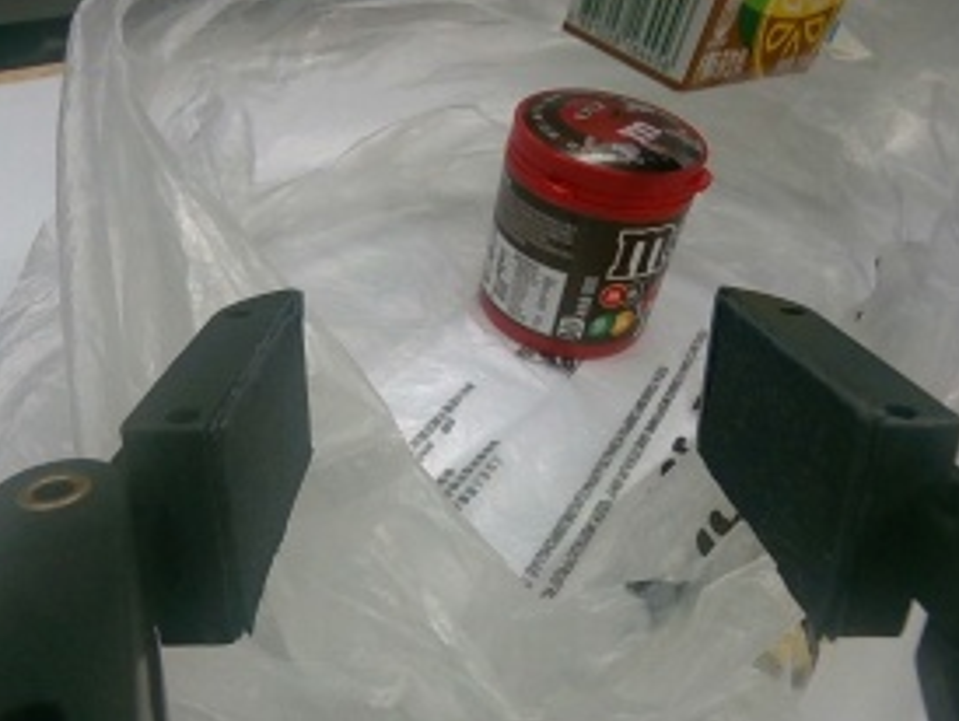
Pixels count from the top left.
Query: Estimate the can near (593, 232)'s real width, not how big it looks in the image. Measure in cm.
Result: 6.1
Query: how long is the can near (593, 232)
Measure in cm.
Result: 9.1
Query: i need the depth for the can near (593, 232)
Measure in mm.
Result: 236
